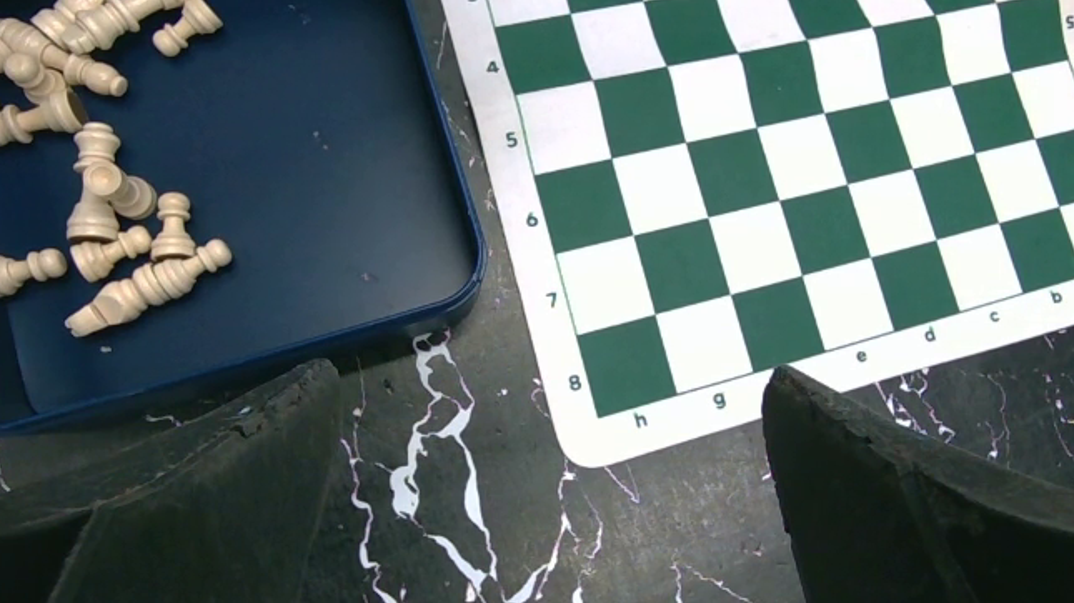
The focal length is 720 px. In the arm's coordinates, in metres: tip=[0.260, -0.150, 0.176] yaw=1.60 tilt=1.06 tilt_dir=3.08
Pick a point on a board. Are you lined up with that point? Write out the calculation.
Board: at (821, 187)
Going straight down, the gripper lands at: (493, 402)
Error right in the picture ≈ 0.154 m
Error up in the picture ≈ 0.103 m
Picture right, in the arm's axes = (cos(yaw), sin(yaw)) = (cos(1.60), sin(1.60)) = (-0.029, 1.000)
Picture up, in the arm's axes = (-sin(yaw), cos(yaw)) = (-1.000, -0.029)
Move = error right × picture right + error up × picture up = 0.154 × (-0.029, 1.000) + 0.103 × (-1.000, -0.029) = (-0.107, 0.151) m
Target = tip + move = (0.260, -0.150) + (-0.107, 0.151) = (0.153, 0.001) m
Length of the move = √((-0.107)² + 0.151²) = 0.185 m
Lined up (within 0.02 m)? 0.185 ≥ 0.02, so no
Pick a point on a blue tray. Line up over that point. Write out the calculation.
Blue tray: at (282, 124)
Going straight down, the gripper lands at: (493, 402)
Error right in the picture ≈ -0.094 m
Error up in the picture ≈ 0.118 m
Picture right, in the arm's axes = (cos(yaw), sin(yaw)) = (cos(1.60), sin(1.60)) = (-0.029, 1.000)
Picture up, in the arm's axes = (-sin(yaw), cos(yaw)) = (-1.000, -0.029)
Move = error right × picture right + error up × picture up = -0.094 × (-0.029, 1.000) + 0.118 × (-1.000, -0.029) = (-0.115, -0.097) m
Target = tip + move = (0.260, -0.150) + (-0.115, -0.097) = (0.145, -0.247) m
Length of the move = √((-0.115)² + (-0.097)²) = 0.150 m
Lined up to begin with (within 0.02 m)? 0.150 ≥ 0.02, so no
